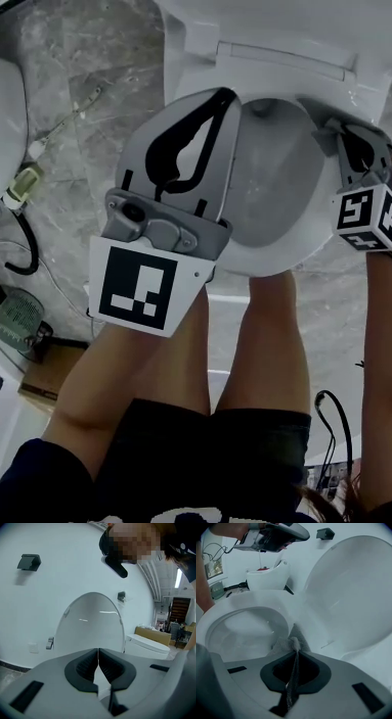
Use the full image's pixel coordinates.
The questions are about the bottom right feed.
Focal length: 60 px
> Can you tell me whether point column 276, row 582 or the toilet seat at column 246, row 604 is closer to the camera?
Closer: the toilet seat at column 246, row 604
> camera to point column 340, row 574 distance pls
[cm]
It's about 13.7 cm away.
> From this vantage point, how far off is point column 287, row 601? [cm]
Close to 23.6 cm.
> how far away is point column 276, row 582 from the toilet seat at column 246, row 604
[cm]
72.7 cm
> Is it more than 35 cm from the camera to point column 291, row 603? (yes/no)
no
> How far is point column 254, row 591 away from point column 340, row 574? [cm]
Looks like 35.1 cm.
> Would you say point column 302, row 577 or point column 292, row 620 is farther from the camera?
Point column 302, row 577, it's more distant.
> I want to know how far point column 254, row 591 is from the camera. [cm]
About 21.4 cm from the camera.
